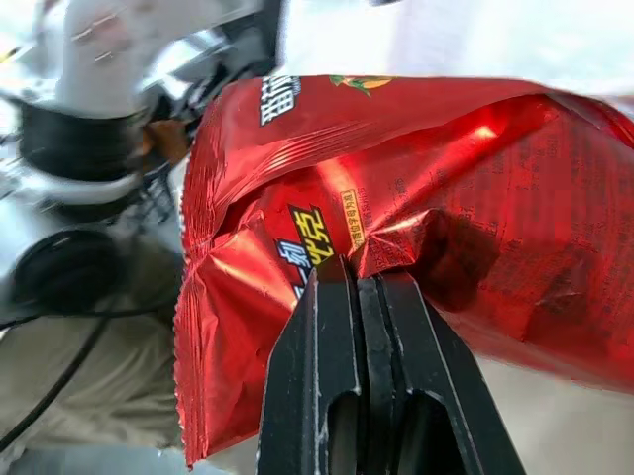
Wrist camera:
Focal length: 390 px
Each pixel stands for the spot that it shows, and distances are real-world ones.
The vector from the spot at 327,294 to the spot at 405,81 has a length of 0.074 meters.
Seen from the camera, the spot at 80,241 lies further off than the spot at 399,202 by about 0.145 meters.
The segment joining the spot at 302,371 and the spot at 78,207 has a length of 0.219 meters.
